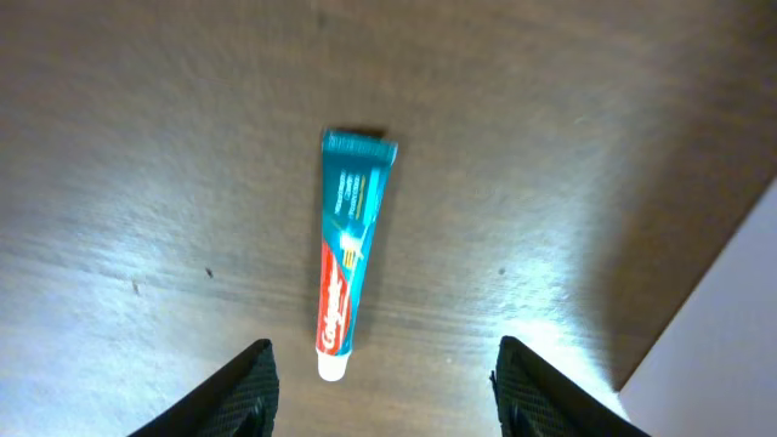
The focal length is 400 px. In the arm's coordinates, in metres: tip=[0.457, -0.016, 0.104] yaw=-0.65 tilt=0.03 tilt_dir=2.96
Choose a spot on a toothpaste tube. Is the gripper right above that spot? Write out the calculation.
Toothpaste tube: at (359, 155)
Where the gripper would land: (394, 184)
Error right in the image ≈ -0.016 m
Error up in the image ≈ 0.016 m
Image right, in the arm's axes = (cos(yaw), sin(yaw)) = (cos(-0.65), sin(-0.65)) = (0.796, -0.605)
Image up, in the arm's axes = (-sin(yaw), cos(yaw)) = (0.605, 0.796)
Move = error right * image right + error up * image up = -0.016 * (0.796, -0.605) + 0.016 * (0.605, 0.796) = (-0.003, 0.022) m
New position = tip + move = (0.457, -0.016) + (-0.003, 0.022) = (0.454, 0.006) m
Distance to move = sqrt((-0.003)^2 + 0.022^2) = 0.022 m
Lined up (within 0.02 m)? 0.022 >= 0.02, so no
